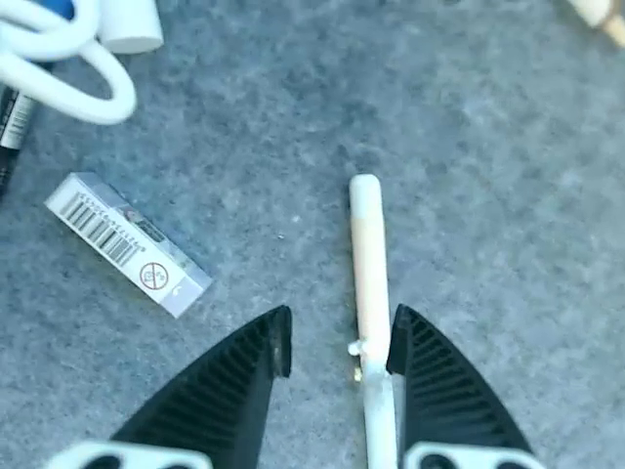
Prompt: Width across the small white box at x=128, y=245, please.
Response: 0.019 m

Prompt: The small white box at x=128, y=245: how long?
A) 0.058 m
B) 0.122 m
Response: A) 0.058 m

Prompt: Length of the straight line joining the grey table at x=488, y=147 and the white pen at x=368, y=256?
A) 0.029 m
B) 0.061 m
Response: B) 0.061 m

